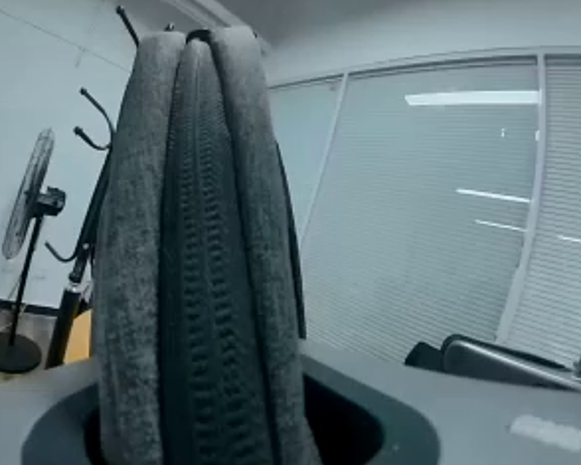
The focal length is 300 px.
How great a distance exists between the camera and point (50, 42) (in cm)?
138.0

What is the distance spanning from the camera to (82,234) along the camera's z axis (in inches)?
23.81

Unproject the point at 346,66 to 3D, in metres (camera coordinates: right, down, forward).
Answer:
(0.387, -1.020, 1.726)

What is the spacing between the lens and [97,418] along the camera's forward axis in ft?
0.199

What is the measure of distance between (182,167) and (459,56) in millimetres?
1738

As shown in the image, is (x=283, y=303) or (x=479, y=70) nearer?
(x=283, y=303)

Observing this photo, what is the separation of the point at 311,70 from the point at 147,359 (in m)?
2.157

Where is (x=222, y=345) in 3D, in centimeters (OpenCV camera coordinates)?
(-1.6, 2.8, 7.0)

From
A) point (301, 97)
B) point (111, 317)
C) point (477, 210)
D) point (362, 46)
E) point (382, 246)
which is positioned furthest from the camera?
point (301, 97)

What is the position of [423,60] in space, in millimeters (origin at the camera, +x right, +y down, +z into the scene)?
(743, -878, 1425)

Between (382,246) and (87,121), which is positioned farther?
(87,121)

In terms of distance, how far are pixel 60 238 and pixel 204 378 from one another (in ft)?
7.557

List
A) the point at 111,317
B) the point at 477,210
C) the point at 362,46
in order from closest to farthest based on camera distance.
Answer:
the point at 111,317, the point at 477,210, the point at 362,46

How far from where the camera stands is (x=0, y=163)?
1.327 metres

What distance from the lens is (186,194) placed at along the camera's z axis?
75 mm

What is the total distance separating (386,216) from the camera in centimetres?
148.9

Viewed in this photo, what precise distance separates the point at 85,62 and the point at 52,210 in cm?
122.8

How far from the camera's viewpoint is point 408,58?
147.9cm

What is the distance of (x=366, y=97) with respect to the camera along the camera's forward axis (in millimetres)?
1641

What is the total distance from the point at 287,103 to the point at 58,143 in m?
1.666

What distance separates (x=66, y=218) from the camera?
68.23 inches

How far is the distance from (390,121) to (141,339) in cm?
169.7

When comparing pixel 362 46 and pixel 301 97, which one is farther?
pixel 301 97
